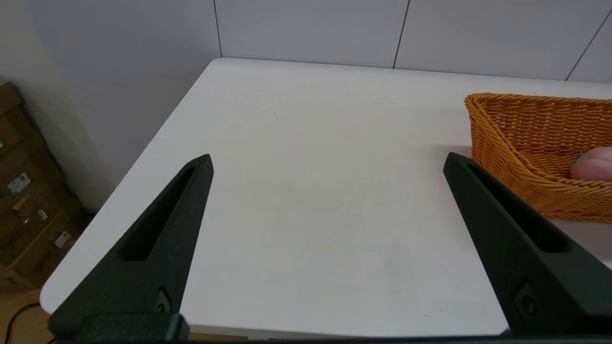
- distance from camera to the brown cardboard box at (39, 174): 94.1 cm
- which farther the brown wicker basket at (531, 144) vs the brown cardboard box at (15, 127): the brown cardboard box
